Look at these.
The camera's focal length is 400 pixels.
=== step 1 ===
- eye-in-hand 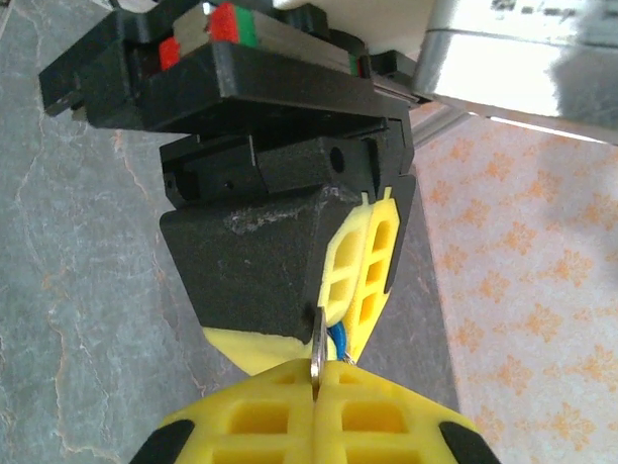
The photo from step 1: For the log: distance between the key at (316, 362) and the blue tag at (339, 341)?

3.2 centimetres

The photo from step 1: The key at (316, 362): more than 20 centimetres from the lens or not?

no

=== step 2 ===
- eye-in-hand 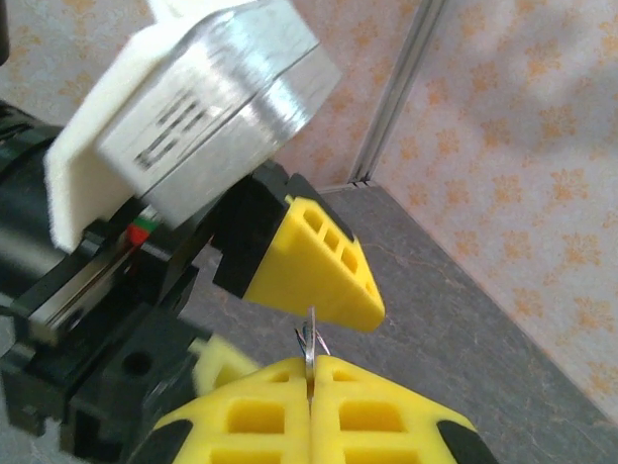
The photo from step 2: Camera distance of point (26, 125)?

13.5 centimetres

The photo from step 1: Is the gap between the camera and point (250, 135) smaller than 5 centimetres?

no

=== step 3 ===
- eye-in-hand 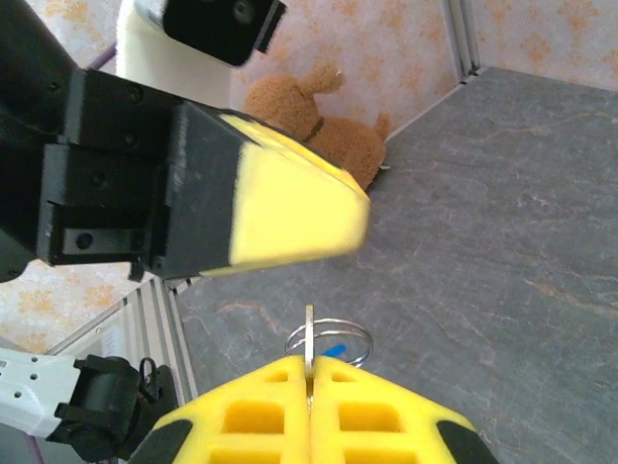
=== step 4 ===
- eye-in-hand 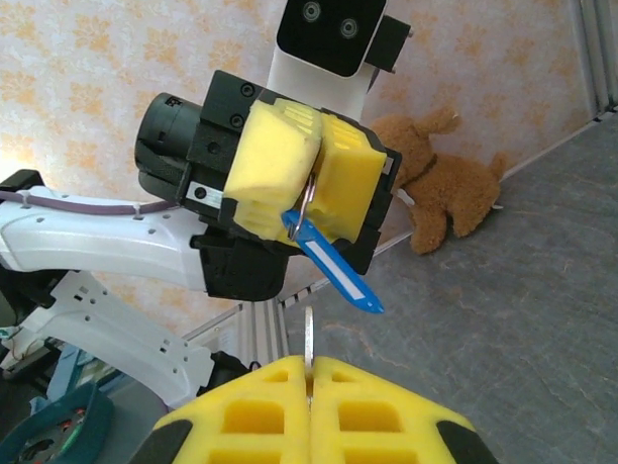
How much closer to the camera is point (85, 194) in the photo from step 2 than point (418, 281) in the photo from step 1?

60.4 centimetres

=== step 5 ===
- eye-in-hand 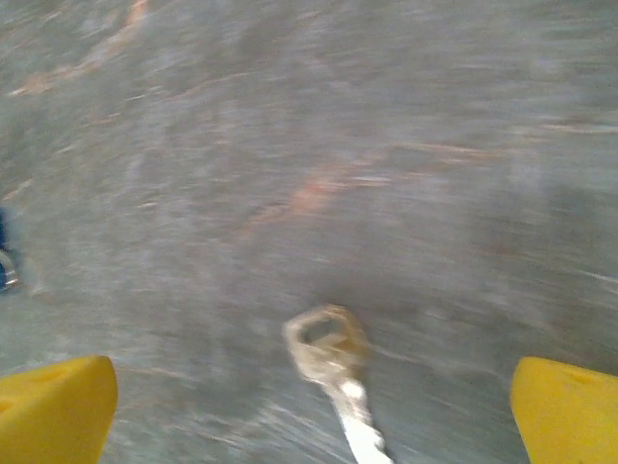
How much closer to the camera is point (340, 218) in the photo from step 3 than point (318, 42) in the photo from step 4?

7.1 centimetres

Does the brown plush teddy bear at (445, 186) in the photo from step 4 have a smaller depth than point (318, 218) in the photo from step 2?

no

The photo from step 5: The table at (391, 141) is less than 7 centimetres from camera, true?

no

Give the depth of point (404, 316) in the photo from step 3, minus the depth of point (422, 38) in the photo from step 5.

34.8 centimetres

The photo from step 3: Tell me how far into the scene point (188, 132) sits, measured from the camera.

12.5 centimetres

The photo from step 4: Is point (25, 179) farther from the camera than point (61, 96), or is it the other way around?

point (61, 96)

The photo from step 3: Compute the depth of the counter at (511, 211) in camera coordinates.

48.7 centimetres

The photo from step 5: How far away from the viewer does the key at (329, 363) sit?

12.2 centimetres

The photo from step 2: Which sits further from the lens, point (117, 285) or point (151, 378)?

point (117, 285)

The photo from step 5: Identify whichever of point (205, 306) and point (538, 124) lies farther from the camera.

point (205, 306)

